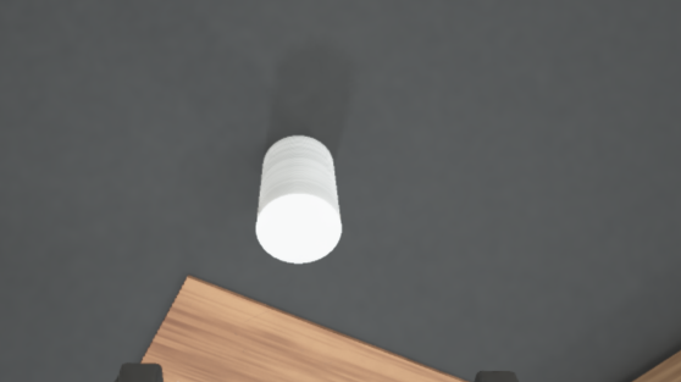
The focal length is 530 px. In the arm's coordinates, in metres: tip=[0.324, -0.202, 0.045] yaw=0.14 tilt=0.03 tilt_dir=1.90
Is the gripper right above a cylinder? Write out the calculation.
Cylinder: pixel (298, 200)
Where the gripper would land: (312, 242)
Gap right in the image ~ -0.006 m
Gap up in the image ~ 0.016 m
Image right, in the arm's axes = (cos(yaw), sin(yaw)) = (cos(0.14), sin(0.14)) = (0.990, 0.140)
Image up, in the arm's axes = (-sin(yaw), cos(yaw)) = (-0.140, 0.990)
Move = gap right * image right + gap up * image up = -0.006 * (0.990, 0.140) + 0.016 * (-0.140, 0.990) = (-0.008, 0.015) m
New position = tip + move = (0.324, -0.202) + (-0.008, 0.015) = (0.316, -0.187) m
Distance to move = sqrt((-0.008)**2 + 0.015**2) = 0.017 m
Lined up (within 0.02 m)? 0.017 < 0.02, so yes
